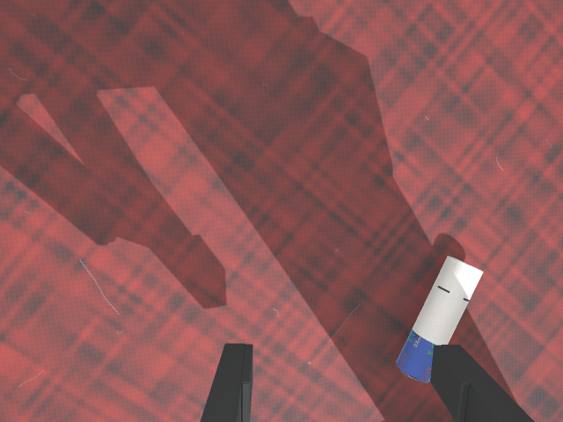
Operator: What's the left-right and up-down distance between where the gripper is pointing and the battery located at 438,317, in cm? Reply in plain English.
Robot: You'd go 4.1 centimeters to the right and 0.5 centimeters up.
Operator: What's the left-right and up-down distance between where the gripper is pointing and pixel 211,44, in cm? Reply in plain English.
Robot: You'd go 4.5 centimeters to the left and 10.7 centimeters up.
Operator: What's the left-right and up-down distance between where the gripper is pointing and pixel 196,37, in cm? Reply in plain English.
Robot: You'd go 5.0 centimeters to the left and 10.9 centimeters up.
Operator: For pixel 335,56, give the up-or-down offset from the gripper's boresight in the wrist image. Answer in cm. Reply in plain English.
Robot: Estimate: 10.4 centimeters up.
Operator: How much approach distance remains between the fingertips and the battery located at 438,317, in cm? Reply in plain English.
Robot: 2.2 centimeters.
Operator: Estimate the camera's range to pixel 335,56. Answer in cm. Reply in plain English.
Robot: Close to 15.0 centimeters.
